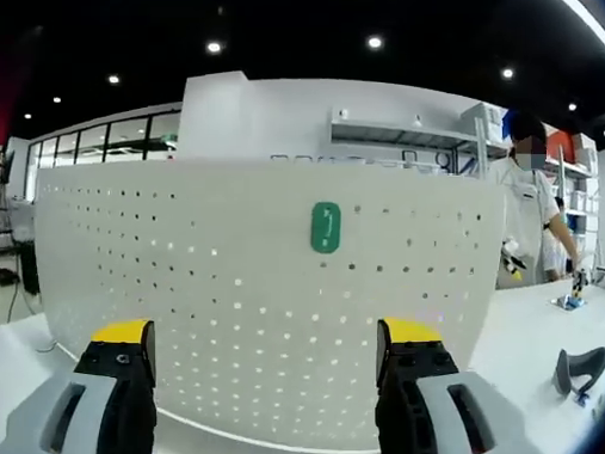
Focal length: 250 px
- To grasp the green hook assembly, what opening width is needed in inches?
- approximately 1.0 inches
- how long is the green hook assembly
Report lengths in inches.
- approximately 1.8 inches
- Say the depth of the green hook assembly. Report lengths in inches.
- approximately 8.5 inches
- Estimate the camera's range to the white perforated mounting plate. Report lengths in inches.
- approximately 9.5 inches
